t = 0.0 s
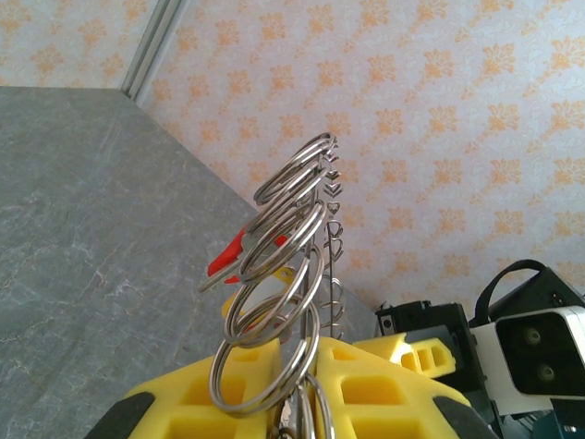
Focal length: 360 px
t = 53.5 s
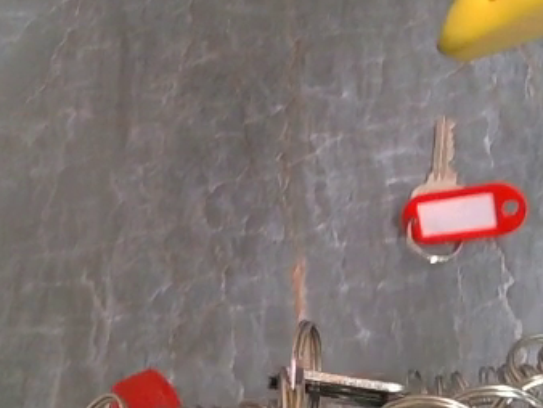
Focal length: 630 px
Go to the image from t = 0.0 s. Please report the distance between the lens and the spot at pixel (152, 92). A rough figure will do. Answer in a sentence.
The camera is separated from the spot at pixel (152, 92) by 81 centimetres.
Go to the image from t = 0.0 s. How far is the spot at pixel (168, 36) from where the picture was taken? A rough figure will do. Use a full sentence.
The camera's distance to the spot at pixel (168, 36) comes out to 75 centimetres.
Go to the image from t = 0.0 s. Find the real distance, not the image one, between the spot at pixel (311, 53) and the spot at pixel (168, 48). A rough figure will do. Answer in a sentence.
As the crow flies, the spot at pixel (311, 53) to the spot at pixel (168, 48) is 32 centimetres.
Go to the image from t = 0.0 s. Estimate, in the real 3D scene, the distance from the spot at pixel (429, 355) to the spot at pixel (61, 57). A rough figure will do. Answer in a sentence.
Measured in 3D, the distance from the spot at pixel (429, 355) to the spot at pixel (61, 57) is 72 centimetres.
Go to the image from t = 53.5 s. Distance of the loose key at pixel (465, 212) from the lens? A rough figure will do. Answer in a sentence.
From the look of it, the loose key at pixel (465, 212) is 25 centimetres from the camera.
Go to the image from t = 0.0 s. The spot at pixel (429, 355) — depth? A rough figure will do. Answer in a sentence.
The photo places the spot at pixel (429, 355) at a depth of 20 centimetres.
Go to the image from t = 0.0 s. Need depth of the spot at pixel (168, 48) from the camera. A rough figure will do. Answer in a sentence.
The range from the camera to the spot at pixel (168, 48) is 76 centimetres.
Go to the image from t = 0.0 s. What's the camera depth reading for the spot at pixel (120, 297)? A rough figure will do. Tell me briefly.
The spot at pixel (120, 297) sits 40 centimetres from the camera.
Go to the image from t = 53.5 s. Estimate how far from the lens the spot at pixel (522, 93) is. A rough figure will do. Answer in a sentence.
In camera coordinates, the spot at pixel (522, 93) has a depth of 28 centimetres.
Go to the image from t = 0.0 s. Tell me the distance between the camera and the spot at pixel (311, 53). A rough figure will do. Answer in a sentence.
Relative to the camera, the spot at pixel (311, 53) sits at a depth of 68 centimetres.
